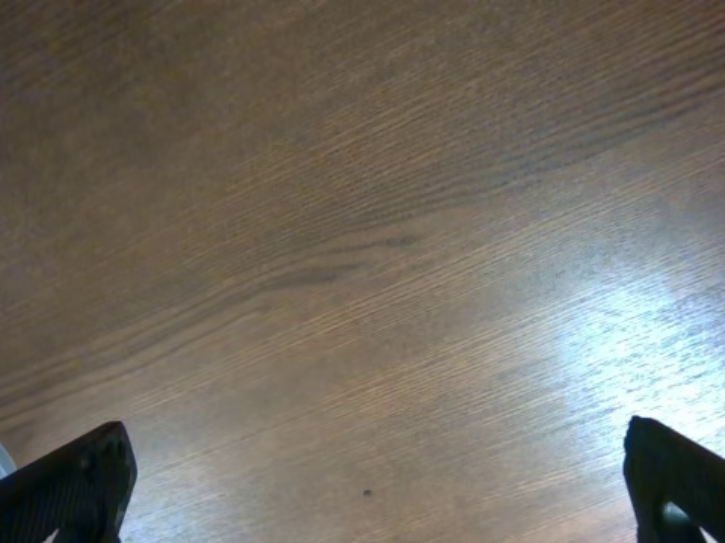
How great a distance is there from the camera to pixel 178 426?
0.32 m

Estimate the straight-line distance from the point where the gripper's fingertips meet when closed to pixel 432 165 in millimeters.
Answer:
203

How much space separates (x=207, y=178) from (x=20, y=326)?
0.16m

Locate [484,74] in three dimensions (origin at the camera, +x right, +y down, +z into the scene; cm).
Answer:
(6.5, -10.4, 25.8)

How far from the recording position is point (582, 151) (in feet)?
0.87

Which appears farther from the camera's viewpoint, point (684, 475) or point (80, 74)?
point (80, 74)

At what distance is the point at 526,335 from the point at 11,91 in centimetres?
32.7

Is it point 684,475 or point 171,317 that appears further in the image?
point 171,317

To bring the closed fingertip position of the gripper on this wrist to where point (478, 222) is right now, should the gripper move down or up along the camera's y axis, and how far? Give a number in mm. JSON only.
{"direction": "up", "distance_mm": 62}

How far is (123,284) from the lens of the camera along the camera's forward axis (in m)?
0.30

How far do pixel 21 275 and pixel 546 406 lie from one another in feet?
1.10

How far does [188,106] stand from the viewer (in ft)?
0.89

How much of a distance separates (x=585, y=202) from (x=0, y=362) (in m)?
0.38

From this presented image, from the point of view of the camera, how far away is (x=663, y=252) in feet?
0.91

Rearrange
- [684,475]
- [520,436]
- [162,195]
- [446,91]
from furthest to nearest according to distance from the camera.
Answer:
[520,436] > [162,195] > [446,91] > [684,475]

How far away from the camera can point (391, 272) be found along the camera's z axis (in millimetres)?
288

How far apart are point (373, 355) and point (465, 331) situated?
0.06m

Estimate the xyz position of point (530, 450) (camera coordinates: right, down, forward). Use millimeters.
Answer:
(109, 115, 314)

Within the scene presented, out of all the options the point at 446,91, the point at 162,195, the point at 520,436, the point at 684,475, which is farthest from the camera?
the point at 520,436

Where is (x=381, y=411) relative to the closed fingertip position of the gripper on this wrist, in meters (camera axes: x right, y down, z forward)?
(0.011, 0.054, 0.217)

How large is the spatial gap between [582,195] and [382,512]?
241mm

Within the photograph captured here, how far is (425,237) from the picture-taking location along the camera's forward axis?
0.28m

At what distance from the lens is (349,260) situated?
0.29 meters

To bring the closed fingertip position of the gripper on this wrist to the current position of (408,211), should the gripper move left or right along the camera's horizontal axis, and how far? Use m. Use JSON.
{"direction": "right", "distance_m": 0.026}

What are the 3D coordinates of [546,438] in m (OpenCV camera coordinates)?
(0.117, 0.107, 0.311)

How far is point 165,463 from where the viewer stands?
331 mm

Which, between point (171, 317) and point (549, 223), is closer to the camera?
point (549, 223)
